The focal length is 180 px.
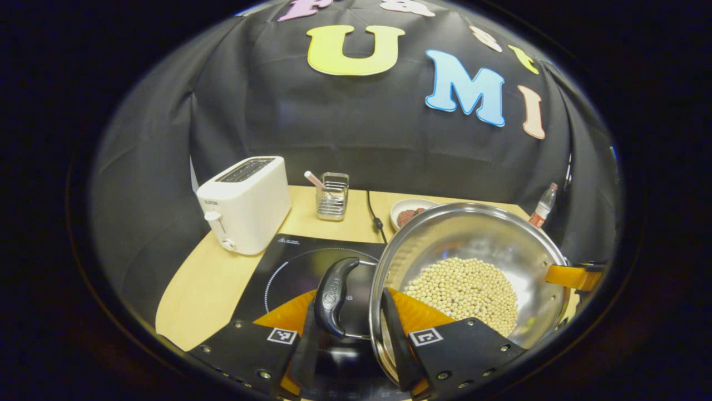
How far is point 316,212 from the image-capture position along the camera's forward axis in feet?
1.670

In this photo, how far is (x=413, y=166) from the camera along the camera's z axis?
2.032ft

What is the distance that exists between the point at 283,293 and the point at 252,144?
59.4cm

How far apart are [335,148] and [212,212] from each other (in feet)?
1.493

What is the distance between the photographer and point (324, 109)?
50.0 cm

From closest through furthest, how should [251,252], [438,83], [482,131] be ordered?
1. [251,252]
2. [438,83]
3. [482,131]

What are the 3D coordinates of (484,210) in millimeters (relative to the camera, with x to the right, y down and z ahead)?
(175, 9, 196)

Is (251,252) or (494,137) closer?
(251,252)

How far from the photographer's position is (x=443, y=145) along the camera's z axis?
0.563m

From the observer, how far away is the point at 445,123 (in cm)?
51.5

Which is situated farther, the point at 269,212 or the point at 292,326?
the point at 269,212

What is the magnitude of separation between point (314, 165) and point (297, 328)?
61.1 centimetres

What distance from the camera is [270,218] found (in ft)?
1.180

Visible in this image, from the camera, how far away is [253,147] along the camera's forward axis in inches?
21.95

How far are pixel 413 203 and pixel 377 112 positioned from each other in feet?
1.172

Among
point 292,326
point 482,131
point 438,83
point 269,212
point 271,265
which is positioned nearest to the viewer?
point 292,326

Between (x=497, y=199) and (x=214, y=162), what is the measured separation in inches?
51.68

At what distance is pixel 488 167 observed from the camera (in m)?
0.586

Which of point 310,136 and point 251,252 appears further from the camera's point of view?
point 310,136

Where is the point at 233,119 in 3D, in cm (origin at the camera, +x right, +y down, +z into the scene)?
(-46.1, -36.3, 47.9)

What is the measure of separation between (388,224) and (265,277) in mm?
345

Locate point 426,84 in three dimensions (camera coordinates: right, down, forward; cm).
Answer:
(24.1, -46.1, 43.9)

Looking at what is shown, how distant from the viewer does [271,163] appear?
0.372 m
